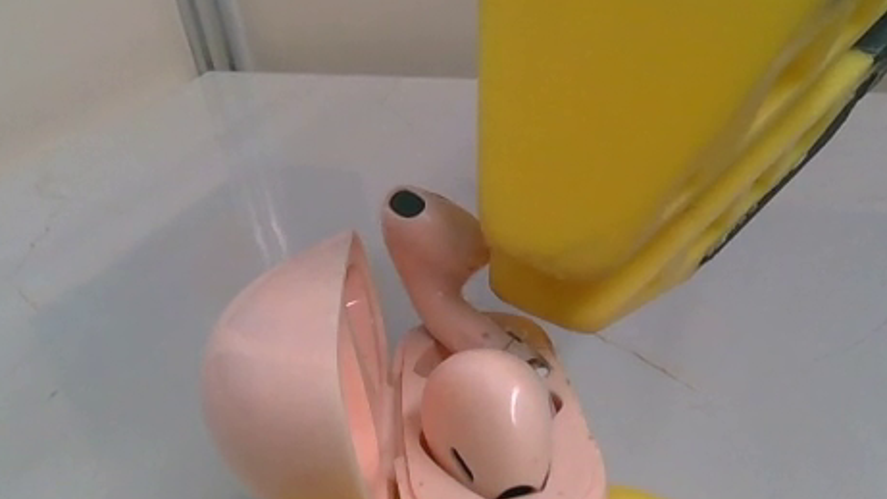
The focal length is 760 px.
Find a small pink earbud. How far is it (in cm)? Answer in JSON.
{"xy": [487, 407], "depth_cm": 7.1}
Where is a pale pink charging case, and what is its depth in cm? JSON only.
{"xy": [312, 419], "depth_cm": 6.3}
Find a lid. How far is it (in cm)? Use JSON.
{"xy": [295, 365], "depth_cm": 6.6}
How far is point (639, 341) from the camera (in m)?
0.299
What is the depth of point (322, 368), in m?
0.065
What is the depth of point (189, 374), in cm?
30.8
